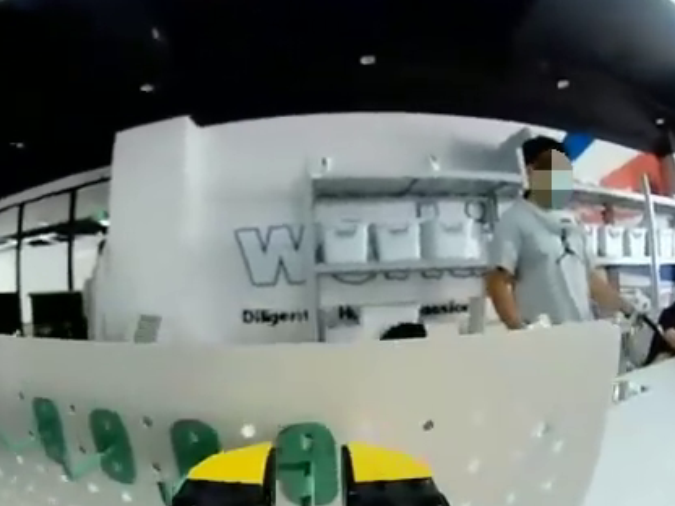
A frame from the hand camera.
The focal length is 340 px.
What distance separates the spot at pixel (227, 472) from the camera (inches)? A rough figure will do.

3

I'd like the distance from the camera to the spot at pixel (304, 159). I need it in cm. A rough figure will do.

271

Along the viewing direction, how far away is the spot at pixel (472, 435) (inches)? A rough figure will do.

5

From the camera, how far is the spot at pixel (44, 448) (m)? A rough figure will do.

0.13

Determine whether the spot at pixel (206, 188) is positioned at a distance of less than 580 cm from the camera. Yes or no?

yes

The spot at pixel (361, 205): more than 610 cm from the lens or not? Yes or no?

no

